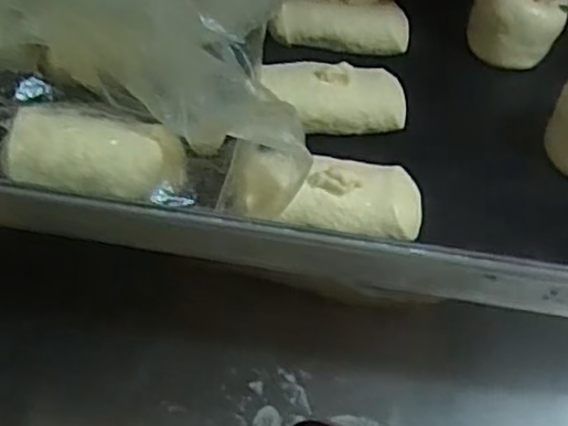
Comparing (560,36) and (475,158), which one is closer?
(475,158)

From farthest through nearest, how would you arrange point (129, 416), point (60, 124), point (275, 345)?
point (275, 345) > point (129, 416) > point (60, 124)

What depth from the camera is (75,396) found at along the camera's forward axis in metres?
0.413

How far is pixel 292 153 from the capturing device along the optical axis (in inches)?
13.41

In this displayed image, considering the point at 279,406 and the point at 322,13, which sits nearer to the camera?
the point at 279,406

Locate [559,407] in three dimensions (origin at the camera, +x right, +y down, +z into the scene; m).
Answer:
(0.166, 0.117, 0.446)

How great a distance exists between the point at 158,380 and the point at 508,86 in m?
0.291

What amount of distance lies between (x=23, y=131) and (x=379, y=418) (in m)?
0.253

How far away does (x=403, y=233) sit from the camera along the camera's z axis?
0.371m

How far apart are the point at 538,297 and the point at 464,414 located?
0.115 metres

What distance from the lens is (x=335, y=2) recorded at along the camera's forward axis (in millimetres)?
485

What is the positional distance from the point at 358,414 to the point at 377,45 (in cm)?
23.9

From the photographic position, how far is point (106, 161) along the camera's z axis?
37.2 cm

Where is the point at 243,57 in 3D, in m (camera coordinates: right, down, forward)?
(-0.023, -0.088, 0.416)

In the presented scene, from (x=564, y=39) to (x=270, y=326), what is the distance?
0.277 meters

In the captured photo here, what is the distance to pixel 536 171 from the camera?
0.434 m

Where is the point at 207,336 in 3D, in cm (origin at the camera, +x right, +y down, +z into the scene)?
(-4.7, 7.5, 44.8)

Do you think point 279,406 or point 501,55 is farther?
point 501,55

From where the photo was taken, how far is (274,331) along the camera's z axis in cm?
45.7

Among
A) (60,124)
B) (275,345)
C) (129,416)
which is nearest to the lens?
(60,124)

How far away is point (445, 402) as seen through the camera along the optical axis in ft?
1.449

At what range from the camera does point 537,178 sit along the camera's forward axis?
431 mm

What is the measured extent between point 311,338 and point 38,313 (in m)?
0.165
